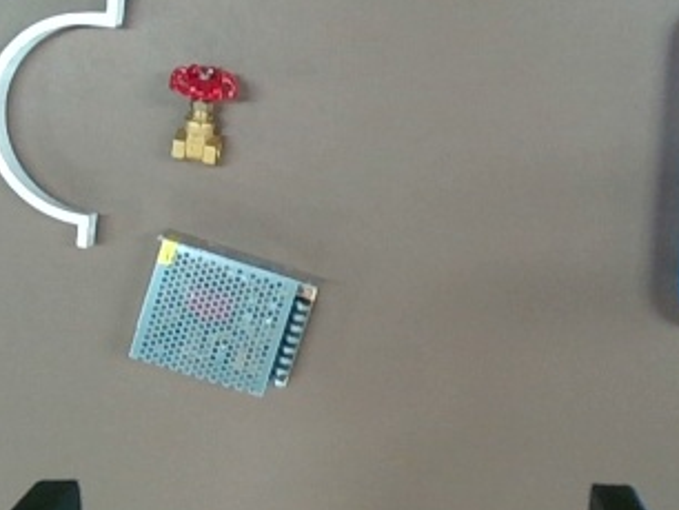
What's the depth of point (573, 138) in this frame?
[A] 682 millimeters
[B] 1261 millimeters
A

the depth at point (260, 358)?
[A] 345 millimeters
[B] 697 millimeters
B

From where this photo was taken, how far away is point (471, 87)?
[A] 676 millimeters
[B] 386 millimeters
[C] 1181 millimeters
A

